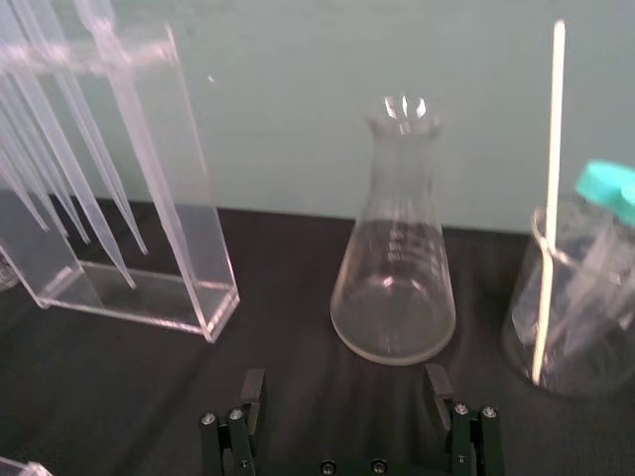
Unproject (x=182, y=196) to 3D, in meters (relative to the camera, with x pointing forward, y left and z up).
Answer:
(0.219, 0.078, 0.027)

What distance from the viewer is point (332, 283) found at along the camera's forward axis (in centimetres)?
30.6

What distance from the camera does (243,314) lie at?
28.7 centimetres

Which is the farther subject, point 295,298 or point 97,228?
point 295,298

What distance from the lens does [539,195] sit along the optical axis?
0.563m

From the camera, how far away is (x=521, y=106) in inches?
19.61

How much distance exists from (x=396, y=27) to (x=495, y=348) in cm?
41.2

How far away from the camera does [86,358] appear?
264mm

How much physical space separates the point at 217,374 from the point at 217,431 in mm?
110

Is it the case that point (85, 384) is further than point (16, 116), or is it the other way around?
point (85, 384)

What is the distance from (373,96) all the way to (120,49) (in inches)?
16.84

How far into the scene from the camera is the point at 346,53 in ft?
1.708

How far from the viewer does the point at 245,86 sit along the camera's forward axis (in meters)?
0.594

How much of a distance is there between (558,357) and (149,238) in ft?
1.129

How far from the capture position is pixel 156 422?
0.224 metres

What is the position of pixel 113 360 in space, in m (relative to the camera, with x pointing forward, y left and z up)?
(0.261, 0.140, -0.078)

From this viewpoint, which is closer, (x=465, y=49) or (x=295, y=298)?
(x=295, y=298)

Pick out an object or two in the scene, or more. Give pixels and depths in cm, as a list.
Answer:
- conical flask (394,269): 21.7 cm
